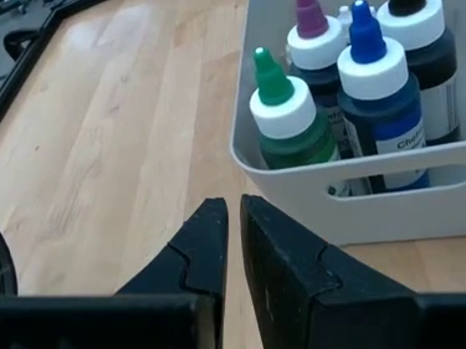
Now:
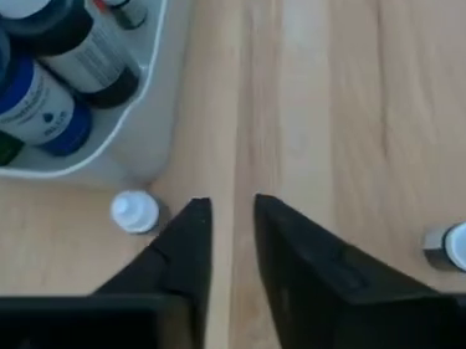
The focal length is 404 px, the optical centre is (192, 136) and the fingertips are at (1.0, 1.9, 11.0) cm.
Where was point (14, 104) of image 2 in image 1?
[410, 128]
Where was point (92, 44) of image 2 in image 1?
[445, 88]
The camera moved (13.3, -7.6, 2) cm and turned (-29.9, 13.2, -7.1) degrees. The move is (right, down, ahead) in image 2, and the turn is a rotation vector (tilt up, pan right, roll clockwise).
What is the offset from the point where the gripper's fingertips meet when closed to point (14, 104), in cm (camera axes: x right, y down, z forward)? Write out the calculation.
Match in image 1: (410, 128)
Lens distortion: small
Corrected for the turn = (410, 128) rotated by (29.9, -13.2, 7.1) degrees = (334, -70)
Shift in x = 334 - 14 = 320 px
Pixels from centre = 334 - 192 = 142 px
Depth = (focal length * move right - pixels from centre * move ahead) / shift = (404 * 13.3 - 142 * 2) / 320 = (5373.2 - 284) / 320 = 5089.2 / 320 = 15.9 cm
Right of the camera = (x - centre x) * depth / focal length = (14 - 192) * 15.9 / 404 = -7.0 cm
Down from the camera = (y - centre y) * depth / focal length = (104 - 136) * 15.9 / 404 = -1.3 cm
Offset = (right, down, depth) - fingertips = (-7.0, -1.3, 15.9) - (1.0, 1.9, 11.0) = (-8.0, -3.2, 4.9) cm
Between the fingers? no
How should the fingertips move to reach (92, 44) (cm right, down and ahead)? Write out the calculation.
Match in image 1: (445, 88)
Lens distortion: small
Corrected for the turn = (445, 88) rotated by (29.9, -13.2, 7.1) degrees = (381, -110)
Shift in x = 381 - 92 = 289 px
Pixels from centre = 381 - 192 = 189 px
Depth = (focal length * move right - pixels from centre * move ahead) / shift = (404 * 13.3 - 189 * 2) / 289 = (5373.2 - 378) / 289 = 4995.2 / 289 = 17.3 cm
Right of the camera = (x - centre x) * depth / focal length = (92 - 192) * 17.3 / 404 = -4.3 cm
Down from the camera = (y - centre y) * depth / focal length = (44 - 136) * 17.3 / 404 = -3.9 cm
Offset = (right, down, depth) - fingertips = (-4.3, -3.9, 17.3) - (1.0, 1.9, 11.0) = (-5.3, -5.8, 6.3) cm
Between the fingers? no
